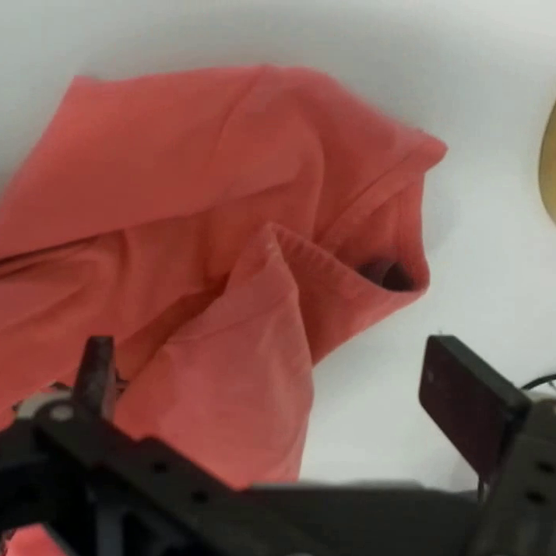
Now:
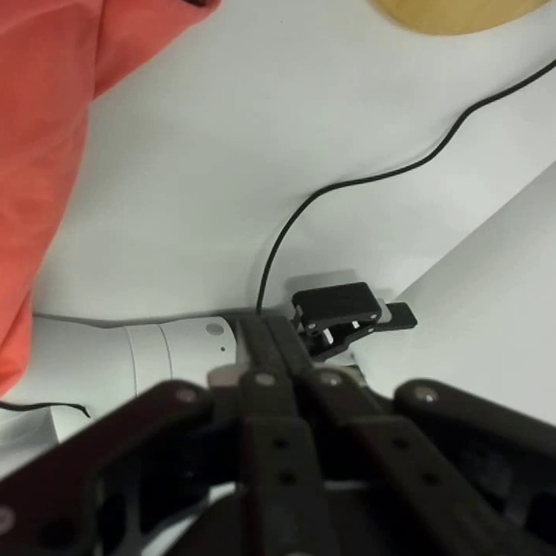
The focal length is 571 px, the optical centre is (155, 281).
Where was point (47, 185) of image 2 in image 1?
[279, 475]
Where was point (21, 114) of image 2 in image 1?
[254, 426]
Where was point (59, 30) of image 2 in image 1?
[286, 356]
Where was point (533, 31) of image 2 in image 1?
out of view
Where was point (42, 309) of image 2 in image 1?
hidden
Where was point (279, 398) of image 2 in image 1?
on the gripper
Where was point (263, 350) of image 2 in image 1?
on the gripper
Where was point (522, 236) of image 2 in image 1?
out of view
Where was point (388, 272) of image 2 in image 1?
out of view
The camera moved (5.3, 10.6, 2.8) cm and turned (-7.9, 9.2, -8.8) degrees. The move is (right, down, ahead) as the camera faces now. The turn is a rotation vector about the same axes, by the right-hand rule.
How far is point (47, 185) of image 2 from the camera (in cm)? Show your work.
Match in image 1: (279, 475)
Lens distortion: small
Corrected for the turn = (279, 475) rotated by (7.9, -9.2, 8.8) degrees = (159, 397)
Disparity in y = 397 − 185 = 212 px
Pixels from centre = 397 − 281 = 116 px
Depth = (focal length × move down − pixels from centre × move ahead) ÷ disparity = (571 × 10.6 − 116 × 2.8) ÷ 212 = (6052.6 − 324.8) ÷ 212 = 5727.8 ÷ 212 = 27.0 cm
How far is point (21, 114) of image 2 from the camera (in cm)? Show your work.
Match in image 1: (254, 426)
Lens distortion: small
Corrected for the turn = (254, 426) rotated by (7.9, -9.2, 8.8) degrees = (144, 349)
Disparity in y = 349 − 114 = 235 px
Pixels from centre = 349 − 281 = 68 px
Depth = (focal length × move down − pixels from centre × move ahead) ÷ disparity = (571 × 10.6 − 68 × 2.8) ÷ 235 = (6052.6 − 190.4) ÷ 235 = 5862.2 ÷ 235 = 24.9 cm
